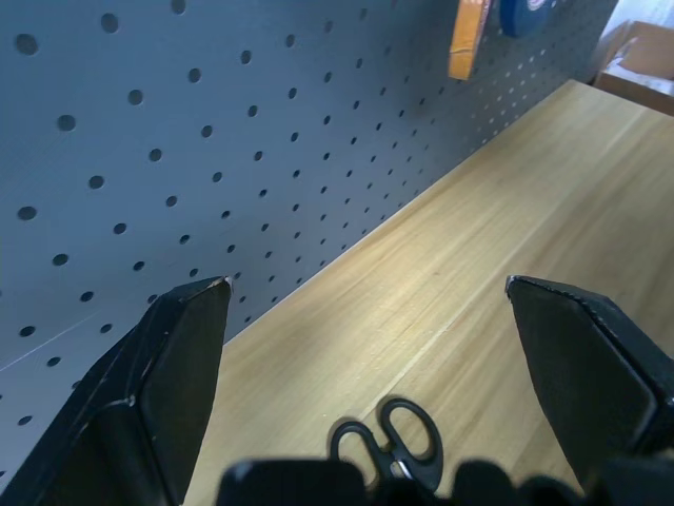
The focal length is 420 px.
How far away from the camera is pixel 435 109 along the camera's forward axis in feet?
1.036

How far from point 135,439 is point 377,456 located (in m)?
0.204

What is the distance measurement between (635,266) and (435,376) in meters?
0.209

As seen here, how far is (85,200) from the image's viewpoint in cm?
15.6

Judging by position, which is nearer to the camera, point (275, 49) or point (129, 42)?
point (129, 42)

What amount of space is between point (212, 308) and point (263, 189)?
141 mm

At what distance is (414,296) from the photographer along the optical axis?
12.33 inches

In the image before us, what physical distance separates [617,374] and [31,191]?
0.172m

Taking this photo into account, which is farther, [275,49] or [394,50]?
[394,50]

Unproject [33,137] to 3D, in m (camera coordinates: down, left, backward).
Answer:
(-0.038, 0.097, -0.131)

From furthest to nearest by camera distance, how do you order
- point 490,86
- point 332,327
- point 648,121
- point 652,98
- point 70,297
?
point 652,98 > point 648,121 > point 490,86 > point 332,327 > point 70,297

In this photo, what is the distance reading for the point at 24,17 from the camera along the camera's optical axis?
11.4 centimetres

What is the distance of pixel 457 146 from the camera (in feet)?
1.269

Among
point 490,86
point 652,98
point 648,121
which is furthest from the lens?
point 652,98

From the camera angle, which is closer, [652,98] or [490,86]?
[490,86]

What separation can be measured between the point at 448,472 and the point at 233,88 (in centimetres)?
23.3

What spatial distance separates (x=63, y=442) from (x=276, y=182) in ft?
0.607

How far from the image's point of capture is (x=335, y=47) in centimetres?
20.6

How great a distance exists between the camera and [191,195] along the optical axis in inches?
7.51

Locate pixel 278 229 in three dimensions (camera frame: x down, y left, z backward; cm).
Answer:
(-1.6, 3.6, -25.5)

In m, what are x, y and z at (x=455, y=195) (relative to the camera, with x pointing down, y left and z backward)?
(-0.056, -0.111, -0.387)

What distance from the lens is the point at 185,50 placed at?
0.151m

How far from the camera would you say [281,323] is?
29.7 cm
